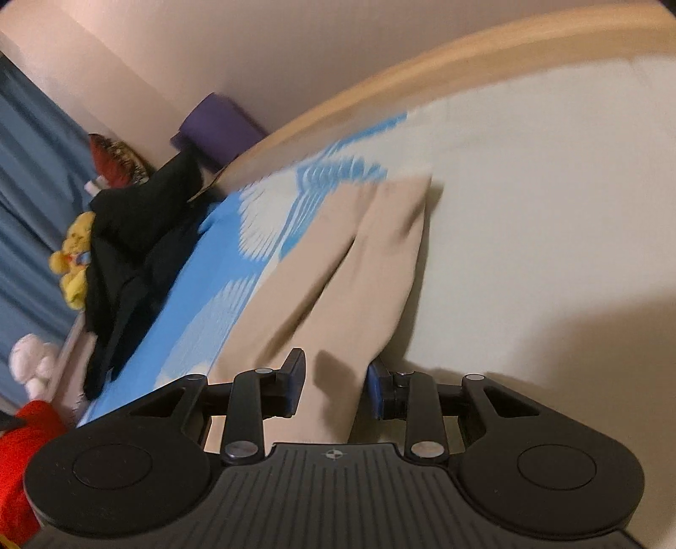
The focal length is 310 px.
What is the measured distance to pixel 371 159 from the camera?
11.30 inches

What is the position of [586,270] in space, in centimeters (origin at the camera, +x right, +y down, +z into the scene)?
(10.8, -0.5, 10.7)

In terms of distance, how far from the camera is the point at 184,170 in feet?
1.87

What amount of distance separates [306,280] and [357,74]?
672 millimetres

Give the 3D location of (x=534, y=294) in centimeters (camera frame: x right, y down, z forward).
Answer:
(8.7, 0.5, 12.1)

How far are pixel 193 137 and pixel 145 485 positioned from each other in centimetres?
104.7

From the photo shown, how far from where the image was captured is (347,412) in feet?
0.41

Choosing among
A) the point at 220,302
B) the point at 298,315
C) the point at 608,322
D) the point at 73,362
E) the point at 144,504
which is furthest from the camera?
the point at 73,362

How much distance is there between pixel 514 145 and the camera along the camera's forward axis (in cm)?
17.4

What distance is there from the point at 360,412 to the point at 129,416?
0.10 metres

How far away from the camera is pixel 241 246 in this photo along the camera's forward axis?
0.39 m

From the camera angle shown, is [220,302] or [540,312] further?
[220,302]

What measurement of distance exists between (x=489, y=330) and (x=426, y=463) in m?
0.09

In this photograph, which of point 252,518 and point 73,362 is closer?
point 252,518

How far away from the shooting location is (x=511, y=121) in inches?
7.36

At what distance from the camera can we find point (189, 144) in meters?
0.87

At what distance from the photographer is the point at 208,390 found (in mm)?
85

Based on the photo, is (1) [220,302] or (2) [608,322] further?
(1) [220,302]

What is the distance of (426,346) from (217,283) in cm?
31.5

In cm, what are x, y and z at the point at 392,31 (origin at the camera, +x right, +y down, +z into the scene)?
(11.5, -52.4, 50.1)

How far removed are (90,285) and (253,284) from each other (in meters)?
0.70

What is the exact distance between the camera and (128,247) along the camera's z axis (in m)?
0.55

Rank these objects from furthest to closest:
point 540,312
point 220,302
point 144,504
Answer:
1. point 220,302
2. point 540,312
3. point 144,504
